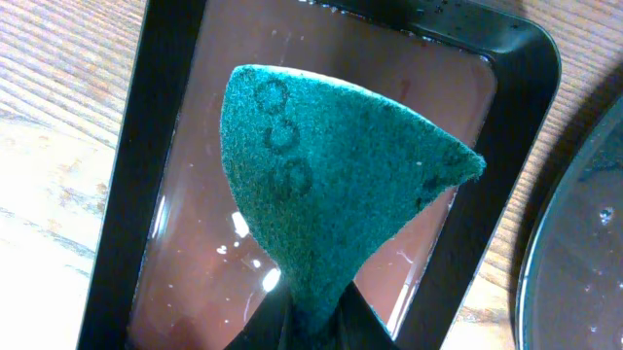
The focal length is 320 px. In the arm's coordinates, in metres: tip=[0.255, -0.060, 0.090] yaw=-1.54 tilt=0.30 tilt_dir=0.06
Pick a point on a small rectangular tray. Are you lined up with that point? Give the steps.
Small rectangular tray: at (459, 23)
Spot straight below the gripper: (310, 287)
Gap right in the image ≈ 0.072 m
Gap up in the image ≈ 0.100 m
Image right, in the arm's axes = (cos(yaw), sin(yaw)) = (cos(-1.54), sin(-1.54)) = (0.031, -1.000)
Image up, in the arm's axes = (-sin(yaw), cos(yaw)) = (1.000, 0.031)
Move = gap right · image right + gap up · image up = 0.072 · (0.031, -1.000) + 0.100 · (1.000, 0.031) = (0.102, -0.069) m
Target = tip + move = (0.255, -0.060) + (0.102, -0.069) = (0.357, -0.129) m
Length of the move = √(0.102² + (-0.069)²) = 0.123 m
Lined up (within 0.02 m)? 0.123 ≥ 0.02, so no
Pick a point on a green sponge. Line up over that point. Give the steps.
Green sponge: at (341, 163)
Spot straight below the gripper: (310, 287)
Gap right in the image ≈ 0.006 m
Gap up in the image ≈ 0.040 m
Image right, in the arm's axes = (cos(yaw), sin(yaw)) = (cos(-1.54), sin(-1.54)) = (0.031, -1.000)
Image up, in the arm's axes = (-sin(yaw), cos(yaw)) = (1.000, 0.031)
Move = gap right · image right + gap up · image up = 0.006 · (0.031, -1.000) + 0.040 · (1.000, 0.031) = (0.040, -0.005) m
Target = tip + move = (0.255, -0.060) + (0.040, -0.005) = (0.295, -0.065) m
Length of the move = √(0.040² + (-0.005)²) = 0.040 m
Already lined up (within 0.02 m)? 0.040 ≥ 0.02, so no
